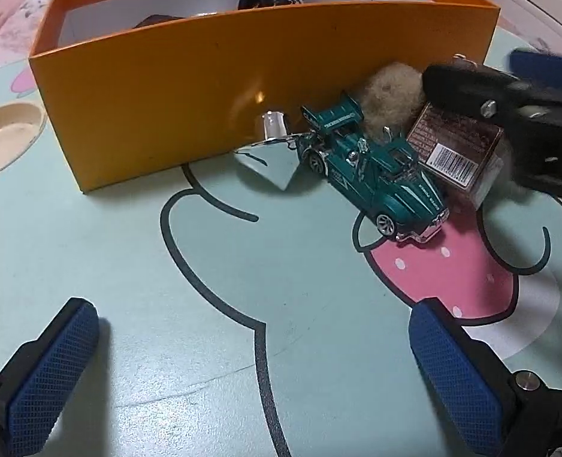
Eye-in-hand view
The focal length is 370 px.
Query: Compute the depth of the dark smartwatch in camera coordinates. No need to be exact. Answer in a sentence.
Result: This photo doesn't show any dark smartwatch.
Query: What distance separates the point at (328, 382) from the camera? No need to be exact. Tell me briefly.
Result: Roughly 111 mm from the viewpoint.
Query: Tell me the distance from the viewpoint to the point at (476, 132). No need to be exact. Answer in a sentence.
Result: I'd say 129 mm.
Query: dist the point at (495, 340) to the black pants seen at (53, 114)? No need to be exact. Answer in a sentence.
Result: I don't see the black pants anywhere in the frame.
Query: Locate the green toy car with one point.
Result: (375, 169)
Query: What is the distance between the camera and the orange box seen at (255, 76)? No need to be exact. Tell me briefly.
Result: Roughly 138 mm.
